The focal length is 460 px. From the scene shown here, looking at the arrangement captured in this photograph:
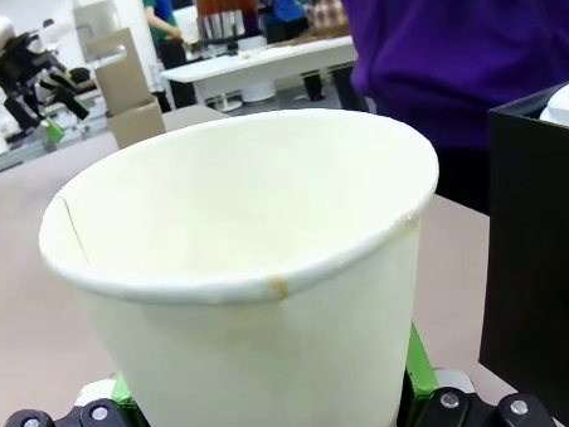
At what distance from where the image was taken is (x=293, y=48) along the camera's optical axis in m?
1.921

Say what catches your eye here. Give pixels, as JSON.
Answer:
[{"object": "empty cup", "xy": [248, 272]}]

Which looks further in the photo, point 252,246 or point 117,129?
point 117,129

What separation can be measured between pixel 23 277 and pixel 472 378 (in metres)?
0.438

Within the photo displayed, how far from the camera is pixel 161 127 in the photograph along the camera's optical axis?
711 millimetres

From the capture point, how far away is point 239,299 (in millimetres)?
60

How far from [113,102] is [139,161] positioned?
707mm

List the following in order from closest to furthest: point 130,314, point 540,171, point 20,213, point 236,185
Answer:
point 130,314 → point 236,185 → point 540,171 → point 20,213

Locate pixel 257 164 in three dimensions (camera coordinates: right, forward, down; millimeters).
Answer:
(-8, 133, -14)

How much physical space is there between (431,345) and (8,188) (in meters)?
0.859

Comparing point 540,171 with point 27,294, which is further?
point 27,294

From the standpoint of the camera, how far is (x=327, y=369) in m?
0.073

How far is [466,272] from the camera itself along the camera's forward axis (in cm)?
30.6

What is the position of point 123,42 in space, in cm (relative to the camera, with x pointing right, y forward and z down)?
(-27.4, 72.7, -29.9)

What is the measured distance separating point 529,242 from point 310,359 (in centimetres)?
14.8

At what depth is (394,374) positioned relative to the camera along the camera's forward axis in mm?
90

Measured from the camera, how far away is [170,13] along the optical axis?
4267 millimetres

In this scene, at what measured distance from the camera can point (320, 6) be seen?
2531 millimetres
